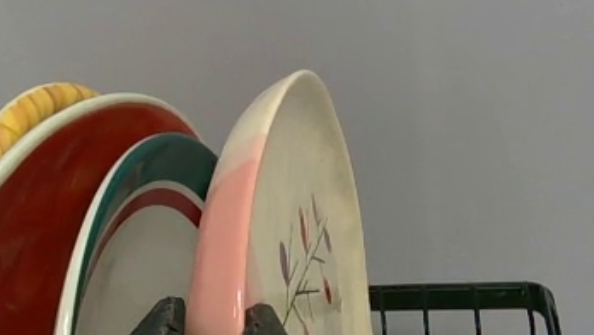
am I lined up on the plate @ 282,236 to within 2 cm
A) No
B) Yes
A

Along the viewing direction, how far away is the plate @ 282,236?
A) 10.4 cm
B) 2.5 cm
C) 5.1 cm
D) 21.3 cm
D

